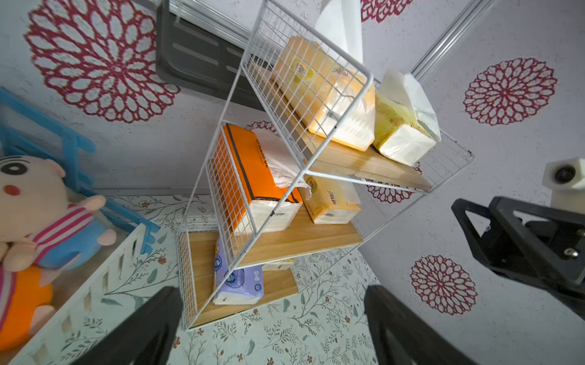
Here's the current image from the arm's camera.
What lateral offset separates the purple tissue pack at (242, 288) from the gripper's fingertips? I need it in centimetres. Round it. Answer in a sentence. The lateral offset of the purple tissue pack at (242, 288) from the gripper fingertips is 7cm left.
How much approach distance remains between the fingertips and the purple tissue pack at (242, 288)? I need it in centimetres. Round it. Answer in a sentence. Moving straight along its axis, the tool tip reaches the level of the purple tissue pack at (242, 288) after 23cm.
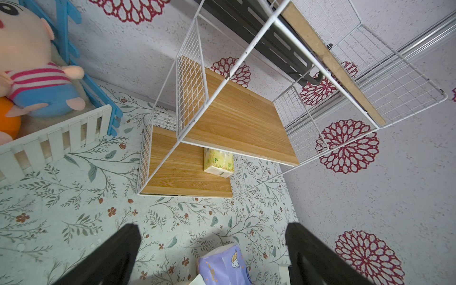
What lateral offset separates the crib at (29, 147) from the gripper's fingertips? I need it in centimetres. Round it. Answer in a sentence. The lateral offset of the crib at (29, 147) from the gripper fingertips is 29cm left.
How much approach distance remains between the fingertips and the crib at (29, 147)? I need it in centimetres. Round it. Answer in a sentence. Moving straight along its axis, the tool tip reaches the level of the crib at (29, 147) after 16cm.
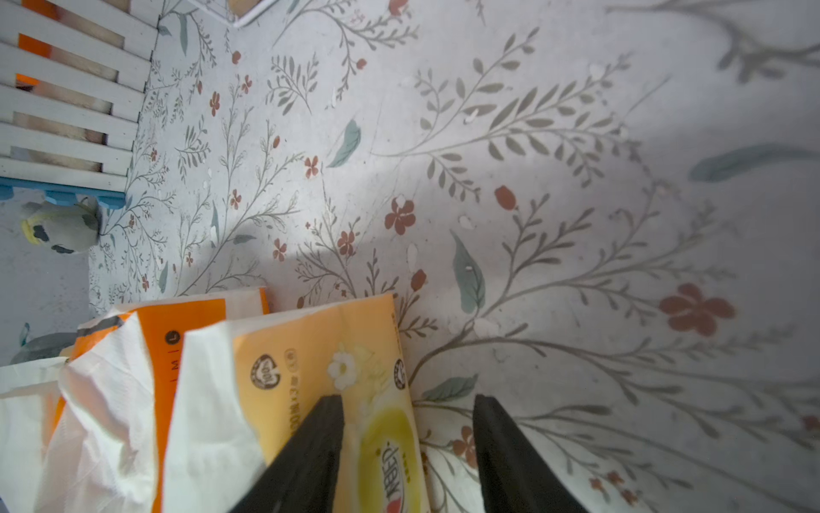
What lateral offset separates the yellow-orange tissue pack at (260, 367) from the gripper's fingertips? I need it in centimetres. Round it. Answer in a sentence. The lateral offset of the yellow-orange tissue pack at (260, 367) from the gripper fingertips is 4cm left.
How much approach distance remains between the fingertips and the crib at (129, 63)? I need it in centimetres. Round it. Answer in a sentence. Moving straight along its axis, the tool tip reaches the level of the crib at (129, 63) after 28cm.
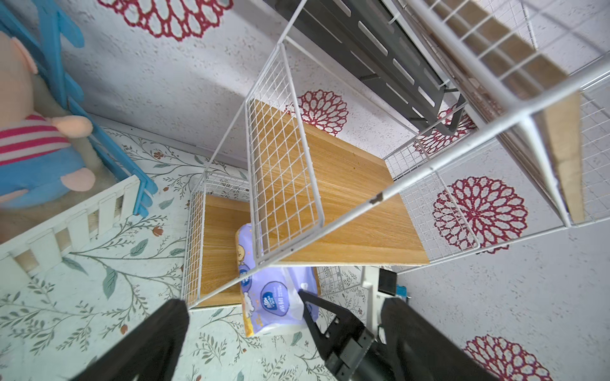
What lateral offset separates the crib at (64, 225) from the gripper's fingertips? I need it in centimetres. Round it. Answer in a sentence. The lateral offset of the crib at (64, 225) from the gripper fingertips is 24cm left.
How much approach distance remains between the fingertips and the purple pack at (272, 303)? I need it in centimetres. Round it. Answer in a sentence. Moving straight along its axis, the tool tip reaches the level of the purple pack at (272, 303) after 13cm.
